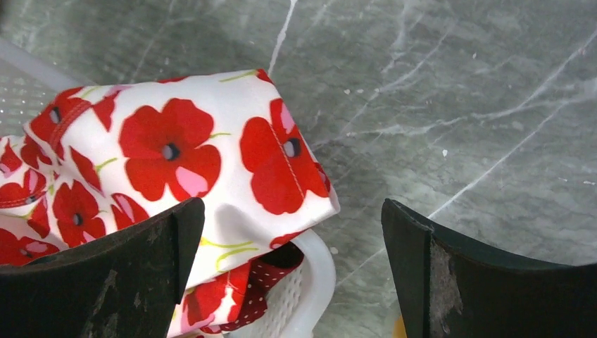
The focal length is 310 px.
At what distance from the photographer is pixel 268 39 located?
10.27 inches

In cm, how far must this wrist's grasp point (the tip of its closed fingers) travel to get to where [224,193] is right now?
4.0

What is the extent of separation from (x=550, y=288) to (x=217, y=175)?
5.75 inches

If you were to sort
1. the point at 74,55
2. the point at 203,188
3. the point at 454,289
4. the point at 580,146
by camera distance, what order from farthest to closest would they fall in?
the point at 74,55
the point at 580,146
the point at 203,188
the point at 454,289

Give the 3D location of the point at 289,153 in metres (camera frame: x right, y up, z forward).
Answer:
(-0.007, 0.008, 0.160)

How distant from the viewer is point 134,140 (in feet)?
0.57

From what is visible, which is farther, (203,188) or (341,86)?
(341,86)

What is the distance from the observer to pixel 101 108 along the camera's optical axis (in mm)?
178

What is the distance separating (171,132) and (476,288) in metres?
0.16

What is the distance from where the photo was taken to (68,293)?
0.06m

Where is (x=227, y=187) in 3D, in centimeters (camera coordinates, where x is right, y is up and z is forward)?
(-4.1, -1.1, 16.4)

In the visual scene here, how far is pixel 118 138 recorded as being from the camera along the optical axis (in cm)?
17.6

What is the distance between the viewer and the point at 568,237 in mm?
238

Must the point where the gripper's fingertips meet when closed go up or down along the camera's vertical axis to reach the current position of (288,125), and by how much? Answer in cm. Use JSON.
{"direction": "up", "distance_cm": 4.1}

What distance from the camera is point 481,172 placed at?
0.24 m

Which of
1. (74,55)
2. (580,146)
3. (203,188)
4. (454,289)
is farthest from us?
(74,55)

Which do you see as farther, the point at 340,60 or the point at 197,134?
the point at 340,60

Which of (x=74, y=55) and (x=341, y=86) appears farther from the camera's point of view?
(x=74, y=55)

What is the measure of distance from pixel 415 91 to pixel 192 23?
0.20 metres

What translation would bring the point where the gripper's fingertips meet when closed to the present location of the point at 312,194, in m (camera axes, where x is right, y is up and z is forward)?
(0.010, 0.005, 0.005)

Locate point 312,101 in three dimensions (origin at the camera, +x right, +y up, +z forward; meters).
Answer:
(0.008, 0.057, 0.263)

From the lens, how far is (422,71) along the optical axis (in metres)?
0.24

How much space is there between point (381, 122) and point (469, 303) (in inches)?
7.77

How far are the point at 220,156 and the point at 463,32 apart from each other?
0.652 feet

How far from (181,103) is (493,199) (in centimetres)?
24.3

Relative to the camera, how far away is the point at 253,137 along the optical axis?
6.45 inches

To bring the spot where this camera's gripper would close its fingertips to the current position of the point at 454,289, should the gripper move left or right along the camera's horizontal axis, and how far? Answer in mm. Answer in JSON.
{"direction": "right", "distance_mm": 44}
